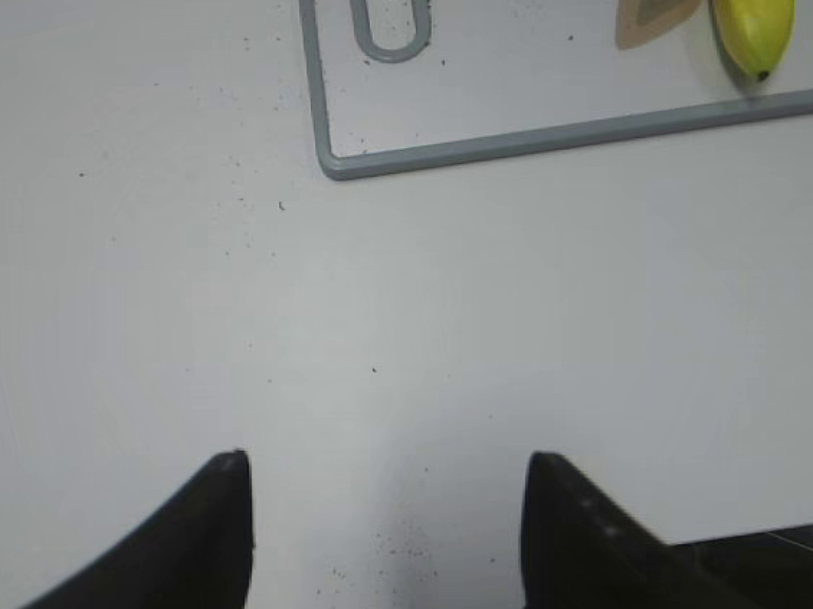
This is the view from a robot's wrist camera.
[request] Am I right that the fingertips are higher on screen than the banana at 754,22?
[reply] No.
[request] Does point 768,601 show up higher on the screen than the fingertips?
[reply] No.
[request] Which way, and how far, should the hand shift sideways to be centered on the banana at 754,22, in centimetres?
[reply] 17.2 centimetres to the right.
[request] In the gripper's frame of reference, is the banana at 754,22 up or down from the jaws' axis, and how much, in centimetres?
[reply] 8.4 centimetres up.
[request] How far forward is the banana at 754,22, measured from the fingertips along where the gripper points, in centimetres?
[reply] About 25.6 centimetres.
